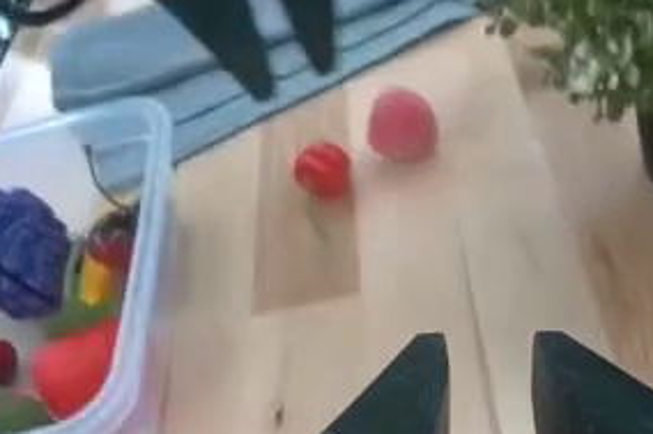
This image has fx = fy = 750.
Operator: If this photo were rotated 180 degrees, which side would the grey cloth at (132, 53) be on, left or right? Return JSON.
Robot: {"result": "right"}
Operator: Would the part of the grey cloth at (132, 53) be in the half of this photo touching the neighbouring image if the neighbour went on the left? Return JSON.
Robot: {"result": "yes"}
